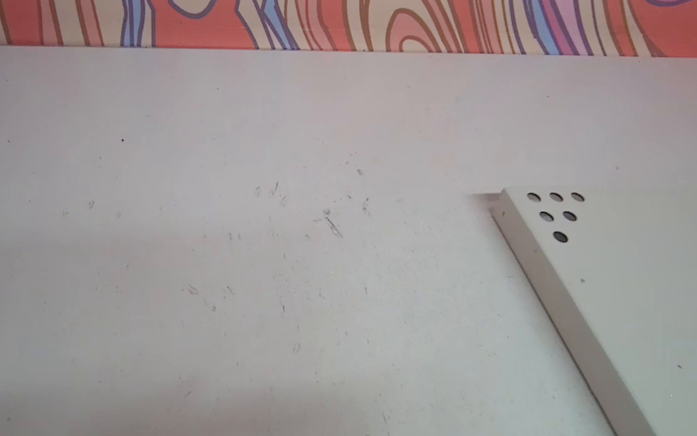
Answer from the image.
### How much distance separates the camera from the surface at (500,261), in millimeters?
The depth is 249 millimeters.

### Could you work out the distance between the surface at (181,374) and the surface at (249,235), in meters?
Roughly 0.083 meters.

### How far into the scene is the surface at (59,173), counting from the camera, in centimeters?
24.6 centimeters from the camera.

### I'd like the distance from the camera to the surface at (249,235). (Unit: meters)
Looks like 0.233 meters.

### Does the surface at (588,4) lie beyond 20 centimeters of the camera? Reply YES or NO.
YES

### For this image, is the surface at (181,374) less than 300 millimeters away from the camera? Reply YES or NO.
YES

